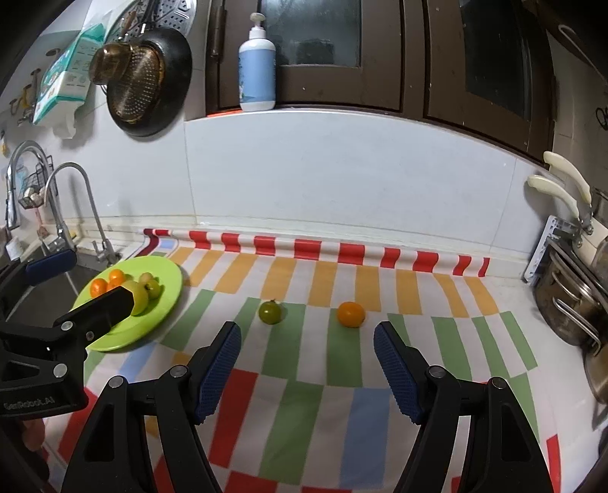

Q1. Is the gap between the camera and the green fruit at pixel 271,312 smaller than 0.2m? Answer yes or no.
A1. no

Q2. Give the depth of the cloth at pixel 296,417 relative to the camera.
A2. about 0.186m

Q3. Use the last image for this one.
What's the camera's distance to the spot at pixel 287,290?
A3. about 0.341m

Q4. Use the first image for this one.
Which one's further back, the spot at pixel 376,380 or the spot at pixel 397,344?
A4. the spot at pixel 376,380

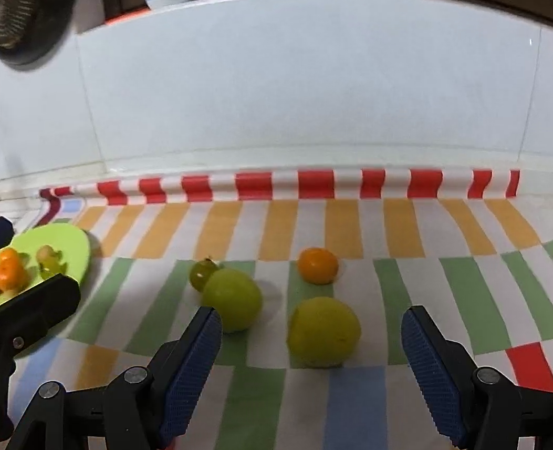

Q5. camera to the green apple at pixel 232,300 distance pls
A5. about 0.225m

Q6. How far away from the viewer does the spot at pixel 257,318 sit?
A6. about 0.257m

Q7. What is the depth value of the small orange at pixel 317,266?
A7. about 0.272m

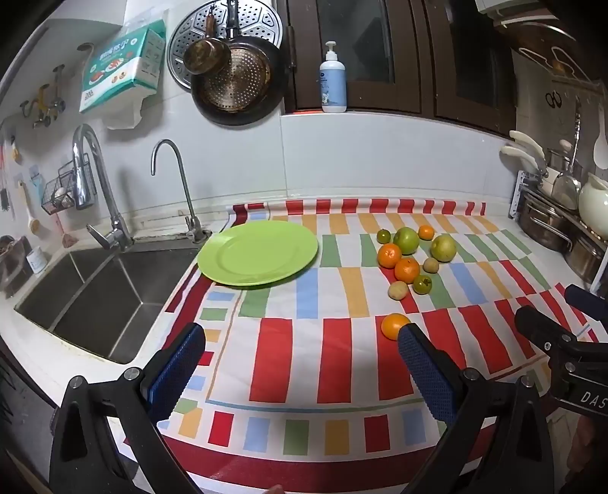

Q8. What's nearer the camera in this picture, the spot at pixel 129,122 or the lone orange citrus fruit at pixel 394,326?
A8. the lone orange citrus fruit at pixel 394,326

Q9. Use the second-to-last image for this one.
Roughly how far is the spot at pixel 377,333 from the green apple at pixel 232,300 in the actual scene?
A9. about 0.113m

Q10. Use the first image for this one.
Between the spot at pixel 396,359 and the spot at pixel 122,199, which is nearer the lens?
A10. the spot at pixel 396,359

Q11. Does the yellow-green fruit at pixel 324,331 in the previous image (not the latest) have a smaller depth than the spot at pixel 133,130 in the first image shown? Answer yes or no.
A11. yes

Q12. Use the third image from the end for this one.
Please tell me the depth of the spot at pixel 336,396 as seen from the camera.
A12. about 0.206m

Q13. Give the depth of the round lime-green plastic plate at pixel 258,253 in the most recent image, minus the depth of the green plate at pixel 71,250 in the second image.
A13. 0.100m

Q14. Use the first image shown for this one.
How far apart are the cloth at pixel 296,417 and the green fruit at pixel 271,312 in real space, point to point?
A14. about 0.131m

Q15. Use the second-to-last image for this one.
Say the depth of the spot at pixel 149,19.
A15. about 0.300m

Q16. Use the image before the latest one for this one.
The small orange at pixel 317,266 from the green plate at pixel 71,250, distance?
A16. about 0.288m

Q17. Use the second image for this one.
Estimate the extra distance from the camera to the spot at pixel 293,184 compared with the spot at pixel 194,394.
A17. about 0.300m

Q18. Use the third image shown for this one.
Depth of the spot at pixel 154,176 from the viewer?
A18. about 0.541m

